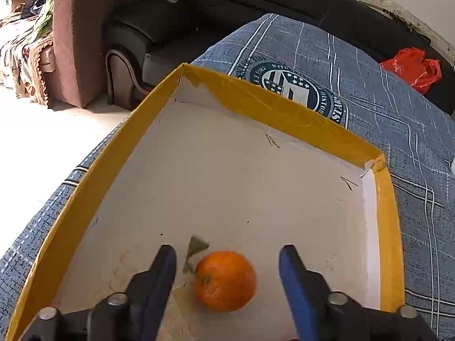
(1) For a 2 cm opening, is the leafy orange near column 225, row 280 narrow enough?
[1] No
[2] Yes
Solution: 1
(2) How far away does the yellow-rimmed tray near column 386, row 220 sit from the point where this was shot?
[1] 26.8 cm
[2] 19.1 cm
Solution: 2
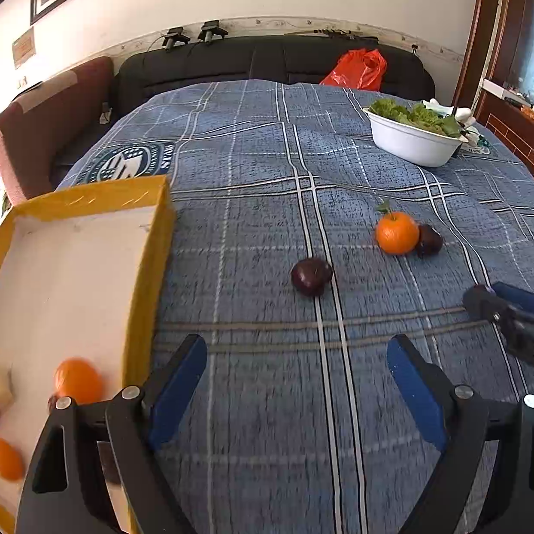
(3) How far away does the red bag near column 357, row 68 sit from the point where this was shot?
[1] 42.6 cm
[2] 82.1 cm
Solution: 2
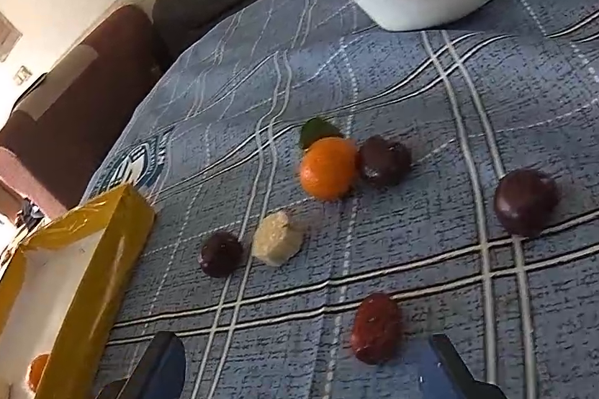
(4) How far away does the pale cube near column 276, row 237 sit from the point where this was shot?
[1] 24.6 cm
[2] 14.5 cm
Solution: 1
